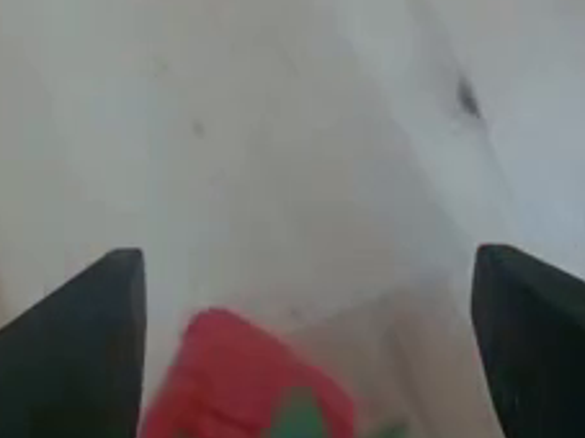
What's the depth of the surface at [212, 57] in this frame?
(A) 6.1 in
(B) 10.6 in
A

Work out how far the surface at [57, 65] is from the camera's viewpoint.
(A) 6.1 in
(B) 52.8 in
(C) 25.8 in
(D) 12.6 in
A

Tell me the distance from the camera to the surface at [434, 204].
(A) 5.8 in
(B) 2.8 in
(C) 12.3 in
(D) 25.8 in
A

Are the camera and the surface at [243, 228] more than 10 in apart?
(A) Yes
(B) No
B

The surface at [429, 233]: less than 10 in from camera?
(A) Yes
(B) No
A

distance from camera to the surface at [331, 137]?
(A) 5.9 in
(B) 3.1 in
A

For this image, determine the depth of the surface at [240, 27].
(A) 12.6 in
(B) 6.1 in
B

